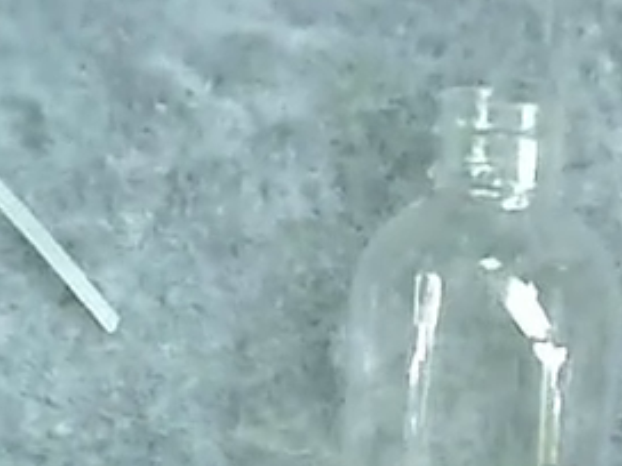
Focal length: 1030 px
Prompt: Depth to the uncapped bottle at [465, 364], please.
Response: It's 0.161 m away.

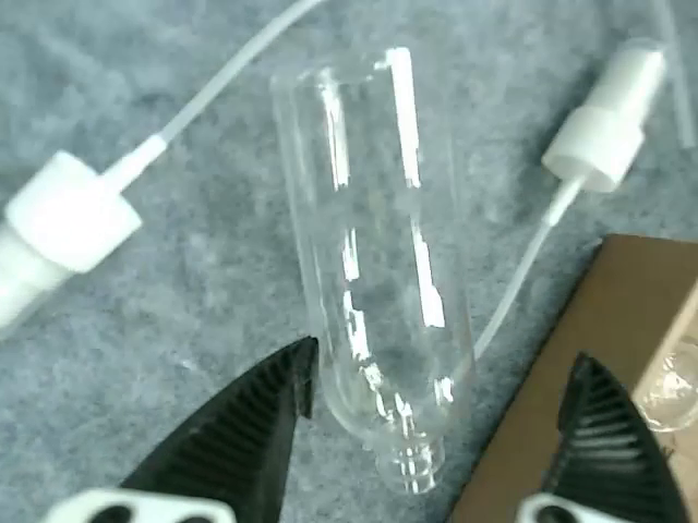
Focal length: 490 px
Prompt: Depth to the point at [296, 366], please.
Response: It's 0.112 m away.

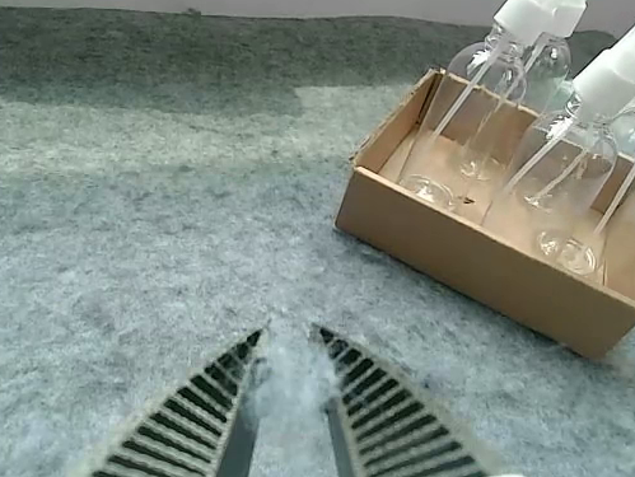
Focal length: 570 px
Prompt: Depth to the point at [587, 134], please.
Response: It's 0.257 m away.

